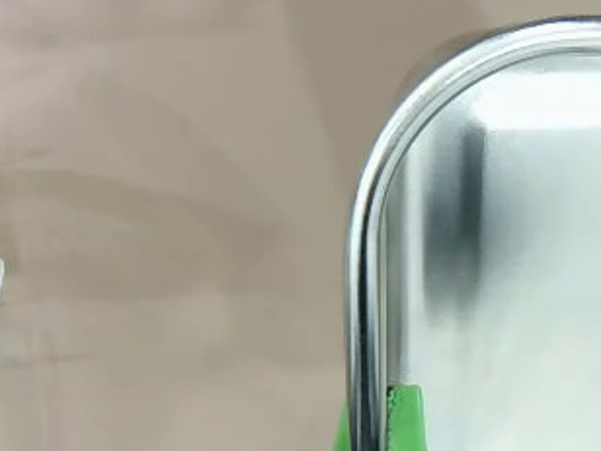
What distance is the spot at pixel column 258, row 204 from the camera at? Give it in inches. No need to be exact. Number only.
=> 14
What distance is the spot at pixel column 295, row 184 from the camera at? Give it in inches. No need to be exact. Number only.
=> 14
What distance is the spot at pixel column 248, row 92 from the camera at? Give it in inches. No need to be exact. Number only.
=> 13
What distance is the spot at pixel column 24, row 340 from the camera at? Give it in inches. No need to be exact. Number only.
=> 15
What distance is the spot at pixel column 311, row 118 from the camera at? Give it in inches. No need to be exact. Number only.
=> 13
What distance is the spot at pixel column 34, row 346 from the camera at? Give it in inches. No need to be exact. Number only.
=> 15
